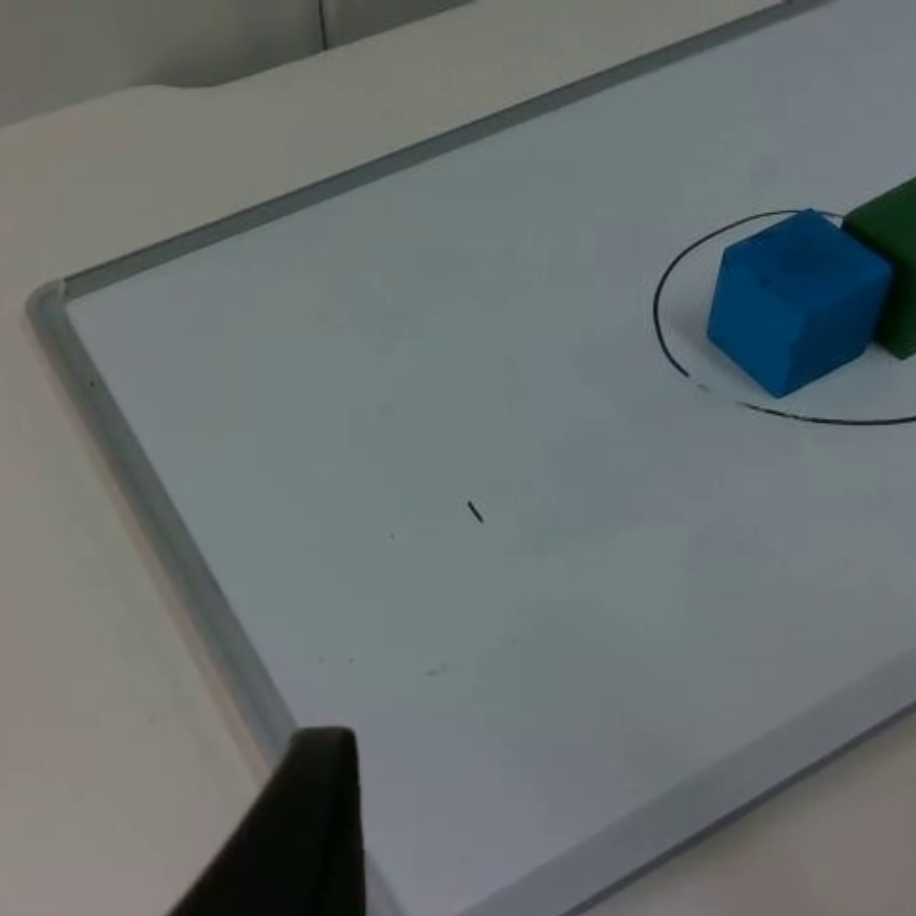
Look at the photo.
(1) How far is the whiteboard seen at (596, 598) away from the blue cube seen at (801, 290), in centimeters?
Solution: Estimated: 15.2 centimetres.
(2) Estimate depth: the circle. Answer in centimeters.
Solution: 51.4 centimetres.
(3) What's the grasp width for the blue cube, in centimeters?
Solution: Approximately 7.5 centimetres.
